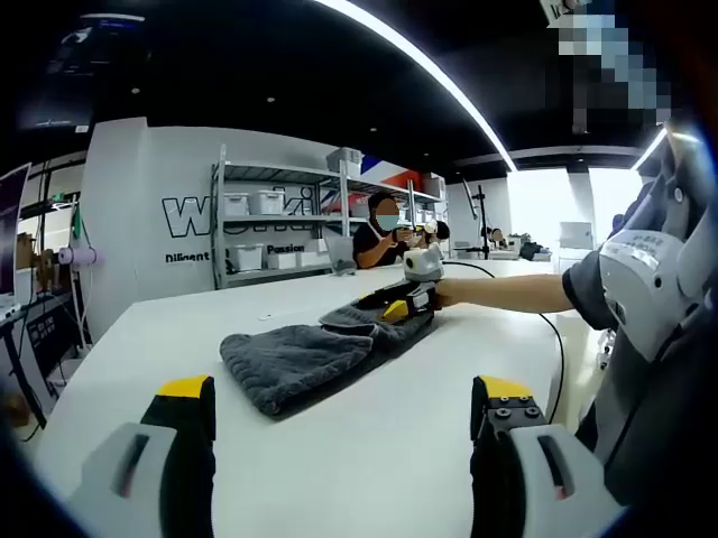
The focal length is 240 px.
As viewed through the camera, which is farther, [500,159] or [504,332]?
[500,159]

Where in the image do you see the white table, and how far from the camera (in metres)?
(370, 460), 0.147 metres

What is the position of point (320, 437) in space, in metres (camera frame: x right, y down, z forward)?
(-0.029, 0.152, 0.176)

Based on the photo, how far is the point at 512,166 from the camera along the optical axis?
13.171ft

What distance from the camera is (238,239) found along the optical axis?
102.39 inches

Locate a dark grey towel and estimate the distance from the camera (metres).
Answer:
(305, 354), 0.283 metres

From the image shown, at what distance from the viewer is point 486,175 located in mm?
5200

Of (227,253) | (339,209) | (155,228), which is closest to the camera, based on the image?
(155,228)

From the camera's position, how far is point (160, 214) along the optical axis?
191.4 centimetres

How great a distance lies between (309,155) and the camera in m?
3.232

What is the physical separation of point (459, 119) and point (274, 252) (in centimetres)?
354.6

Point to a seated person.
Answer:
[384, 230]

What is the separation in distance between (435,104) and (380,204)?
2.264 metres

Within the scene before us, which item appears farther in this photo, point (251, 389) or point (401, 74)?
point (401, 74)

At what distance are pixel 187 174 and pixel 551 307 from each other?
3103 millimetres

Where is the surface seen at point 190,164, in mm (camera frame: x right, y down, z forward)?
(-1893, -1253, 2089)

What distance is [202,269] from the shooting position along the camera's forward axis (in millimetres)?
2316

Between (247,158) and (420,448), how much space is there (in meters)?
3.246

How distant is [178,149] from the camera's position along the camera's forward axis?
1.947 m

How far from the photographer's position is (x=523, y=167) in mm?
4483
